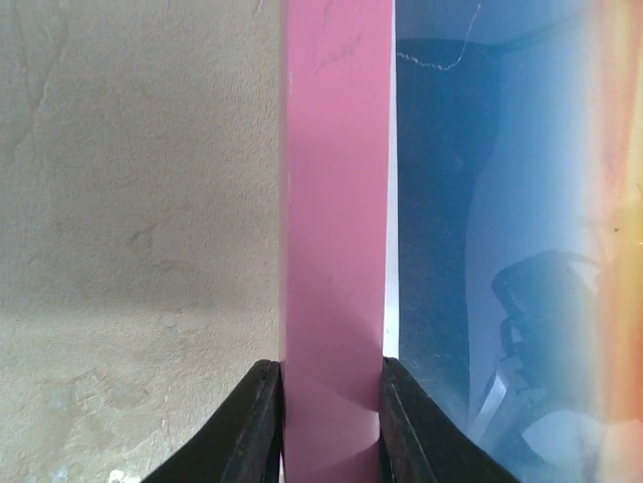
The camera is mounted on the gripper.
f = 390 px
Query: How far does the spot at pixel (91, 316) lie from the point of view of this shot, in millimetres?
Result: 139
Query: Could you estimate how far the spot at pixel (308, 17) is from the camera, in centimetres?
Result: 7.7
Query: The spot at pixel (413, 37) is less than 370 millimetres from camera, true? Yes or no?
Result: yes
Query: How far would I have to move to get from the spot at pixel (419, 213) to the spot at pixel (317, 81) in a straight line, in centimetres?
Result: 9.5
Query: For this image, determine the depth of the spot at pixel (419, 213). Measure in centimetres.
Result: 16.2
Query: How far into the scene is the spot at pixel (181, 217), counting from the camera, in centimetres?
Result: 14.5
